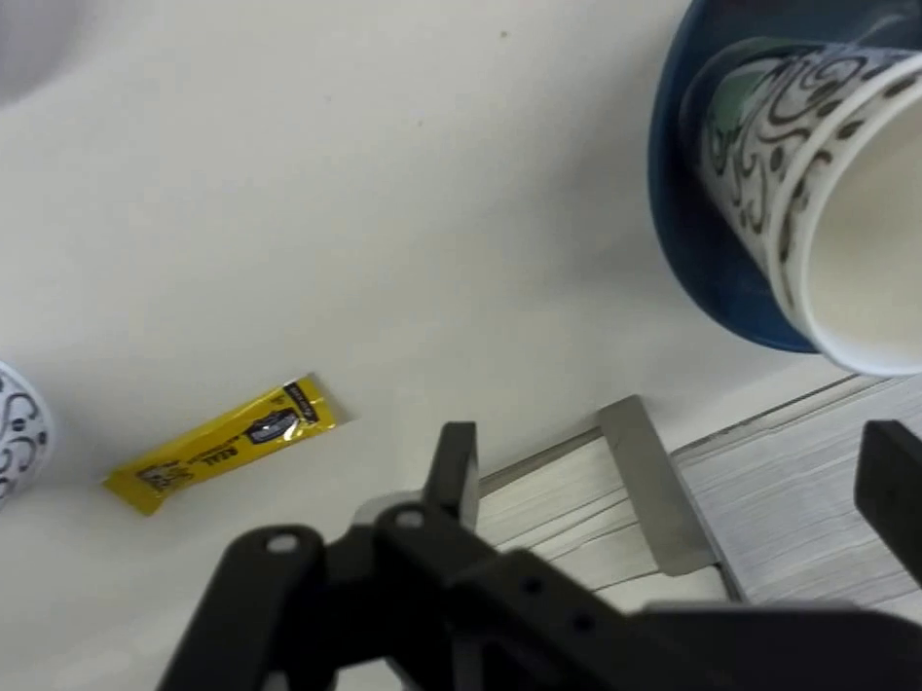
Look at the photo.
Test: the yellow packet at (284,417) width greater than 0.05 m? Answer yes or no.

no

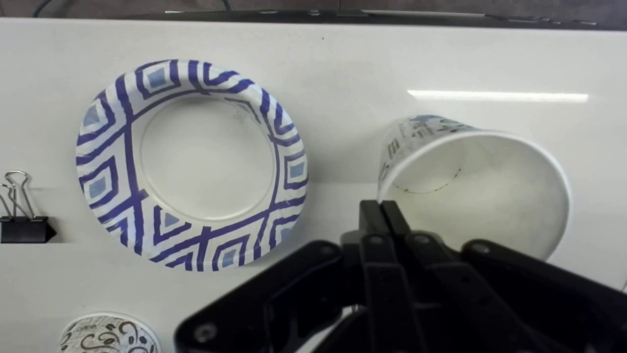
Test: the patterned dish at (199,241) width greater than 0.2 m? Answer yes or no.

no

